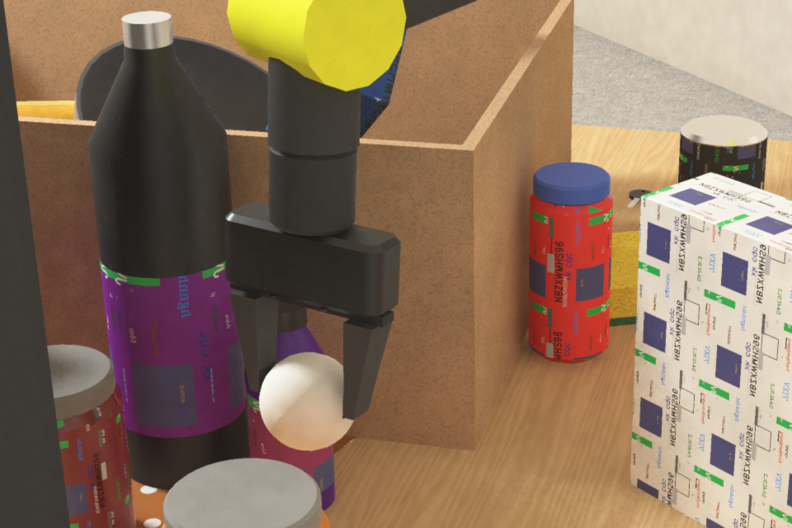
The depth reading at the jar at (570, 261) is 118.0 centimeters.
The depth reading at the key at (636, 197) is 152.4 centimeters.
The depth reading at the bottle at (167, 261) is 100.0 centimeters.
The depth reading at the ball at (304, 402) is 89.6 centimeters.
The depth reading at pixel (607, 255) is 119.4 centimeters.
